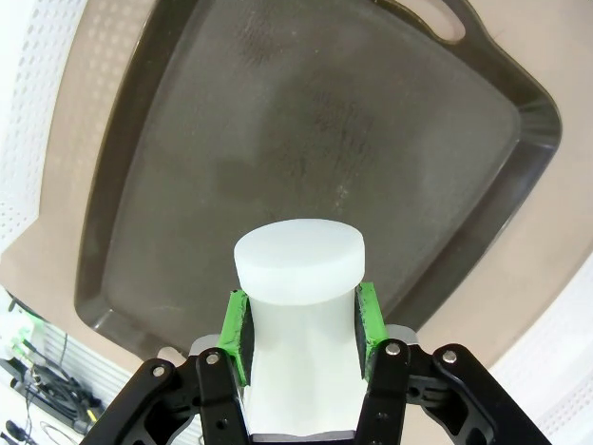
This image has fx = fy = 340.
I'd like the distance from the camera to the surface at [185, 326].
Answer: 0.318 m, roughly.
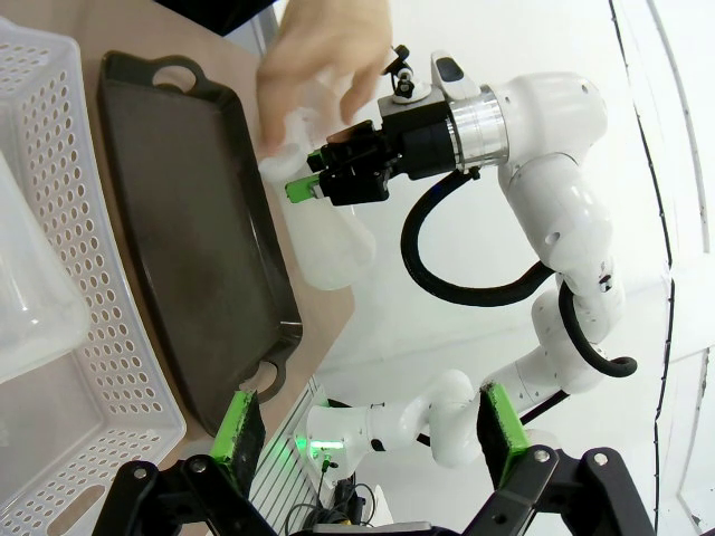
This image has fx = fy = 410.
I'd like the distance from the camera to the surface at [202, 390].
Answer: 0.383 m, roughly.
